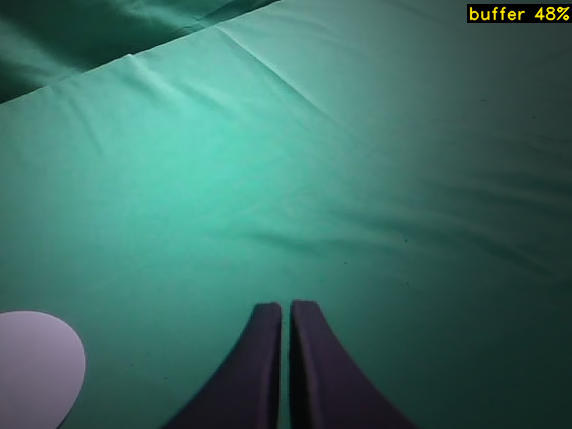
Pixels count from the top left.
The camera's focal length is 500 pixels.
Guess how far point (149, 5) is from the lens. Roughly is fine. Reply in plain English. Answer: 23 in.
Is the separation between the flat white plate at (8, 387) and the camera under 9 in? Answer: No
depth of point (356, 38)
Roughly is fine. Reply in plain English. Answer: 23 in, roughly.
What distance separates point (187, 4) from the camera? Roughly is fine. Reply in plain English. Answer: Maybe 24 in.
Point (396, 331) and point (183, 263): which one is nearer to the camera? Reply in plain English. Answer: Point (396, 331) is in front.
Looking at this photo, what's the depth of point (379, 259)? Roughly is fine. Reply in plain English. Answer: I'd say 15 in.
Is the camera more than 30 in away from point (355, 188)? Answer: No
